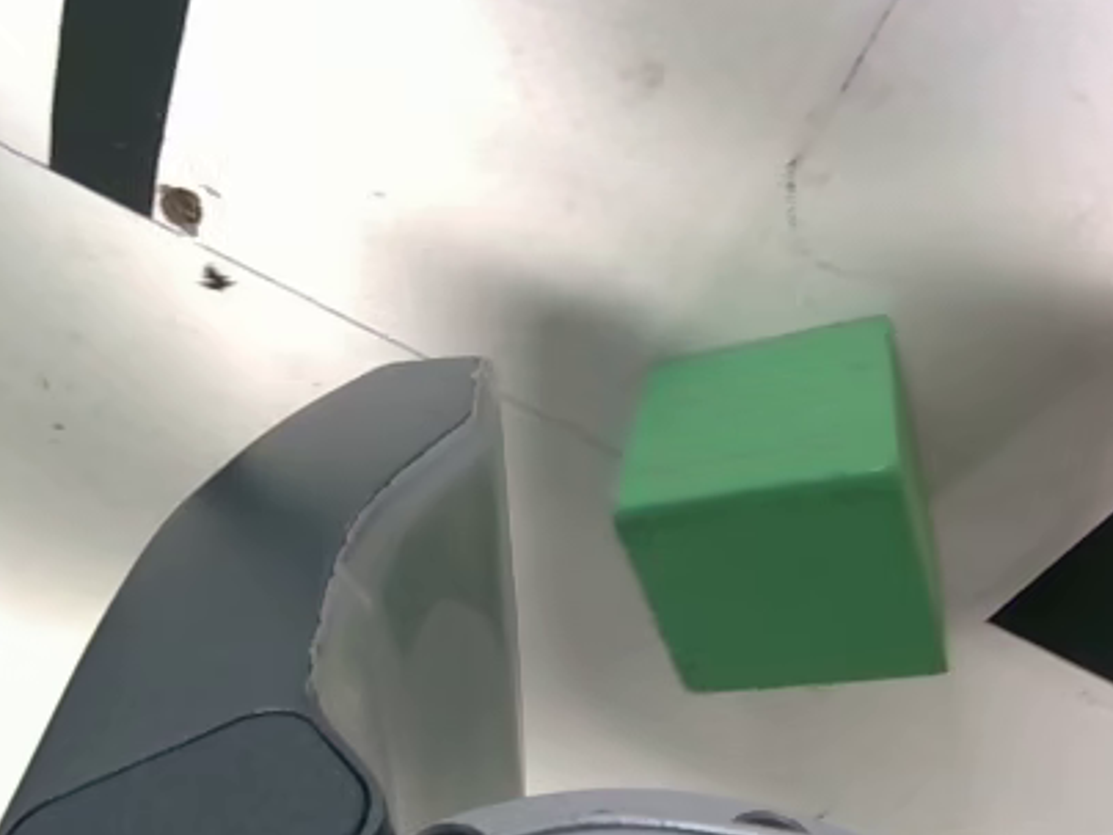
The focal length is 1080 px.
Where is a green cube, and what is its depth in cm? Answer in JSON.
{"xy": [772, 519], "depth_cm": 14.6}
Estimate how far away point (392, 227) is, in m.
0.179
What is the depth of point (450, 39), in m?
0.157
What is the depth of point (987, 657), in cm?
20.3
